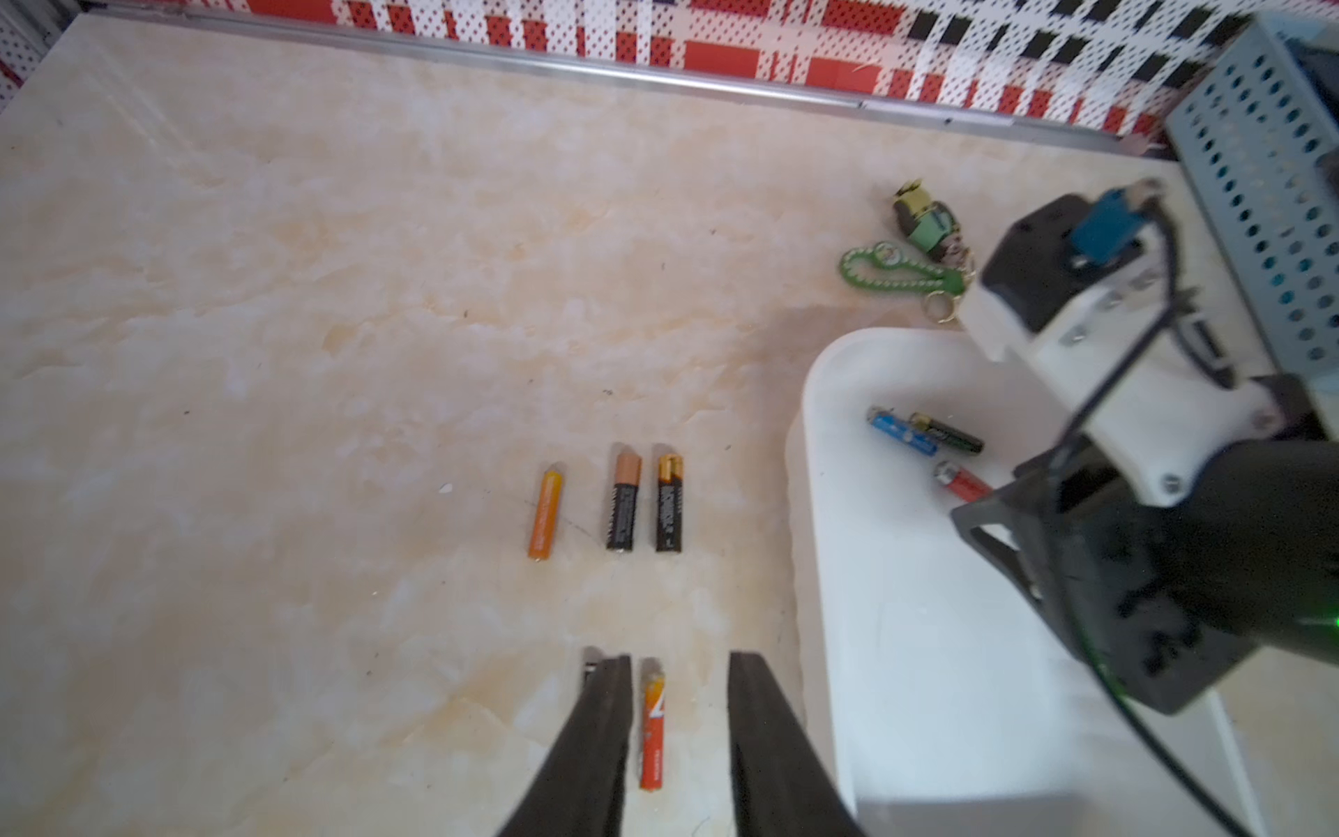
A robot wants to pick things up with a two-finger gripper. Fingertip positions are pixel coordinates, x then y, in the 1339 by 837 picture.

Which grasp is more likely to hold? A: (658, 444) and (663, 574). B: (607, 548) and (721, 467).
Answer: A

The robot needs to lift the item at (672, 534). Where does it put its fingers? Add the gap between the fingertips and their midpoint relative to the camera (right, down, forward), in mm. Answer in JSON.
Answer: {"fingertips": [[664, 583], [670, 436]], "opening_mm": 76, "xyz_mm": [-4, 47, 259]}

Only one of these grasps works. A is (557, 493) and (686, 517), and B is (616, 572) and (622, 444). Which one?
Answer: B

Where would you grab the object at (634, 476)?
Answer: [[623, 592], [625, 428]]

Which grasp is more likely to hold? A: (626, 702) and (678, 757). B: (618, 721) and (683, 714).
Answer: B

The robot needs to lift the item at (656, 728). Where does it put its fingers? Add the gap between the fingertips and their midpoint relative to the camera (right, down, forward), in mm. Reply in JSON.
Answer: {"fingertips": [[617, 730], [686, 730]], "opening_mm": 32, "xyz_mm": [-11, 139, 220]}

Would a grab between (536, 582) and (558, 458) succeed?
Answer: Yes

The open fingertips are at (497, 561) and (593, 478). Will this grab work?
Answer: No

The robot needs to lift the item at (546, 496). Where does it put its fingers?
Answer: [[517, 513], [579, 522]]

